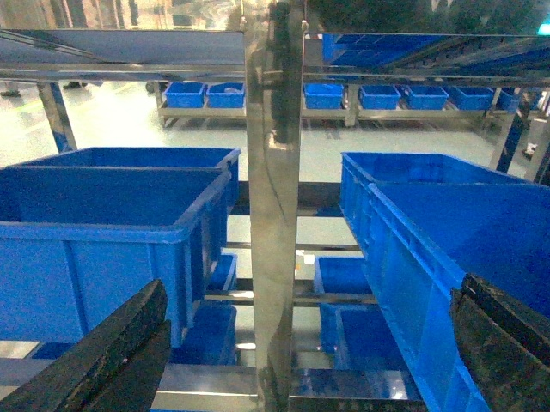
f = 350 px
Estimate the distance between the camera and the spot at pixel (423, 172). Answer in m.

1.072 m.

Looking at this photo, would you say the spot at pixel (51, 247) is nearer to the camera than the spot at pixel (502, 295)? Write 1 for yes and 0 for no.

0

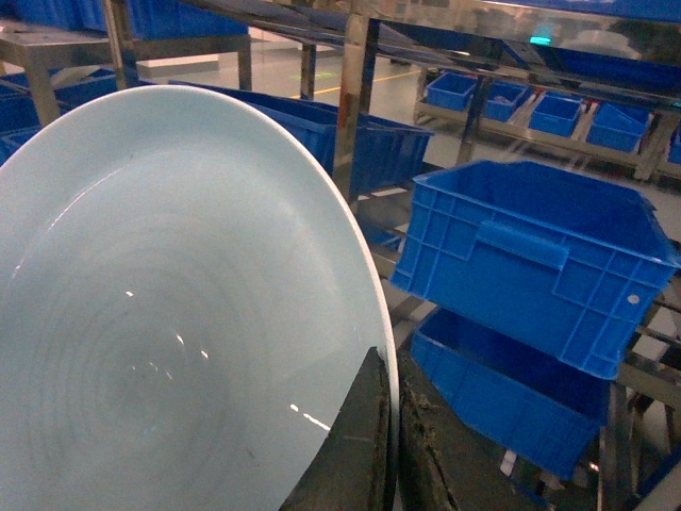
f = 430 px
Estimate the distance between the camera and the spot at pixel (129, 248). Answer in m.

0.141 m.

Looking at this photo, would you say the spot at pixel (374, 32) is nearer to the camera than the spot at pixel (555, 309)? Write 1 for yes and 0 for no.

0

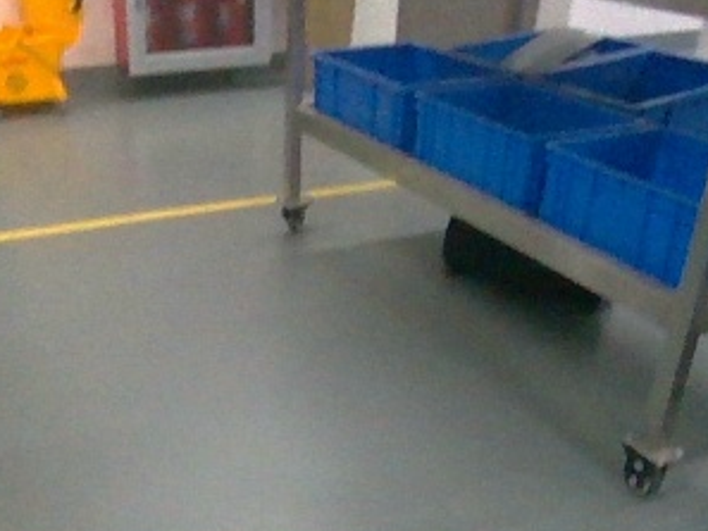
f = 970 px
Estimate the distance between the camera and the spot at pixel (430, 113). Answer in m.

2.345 m.

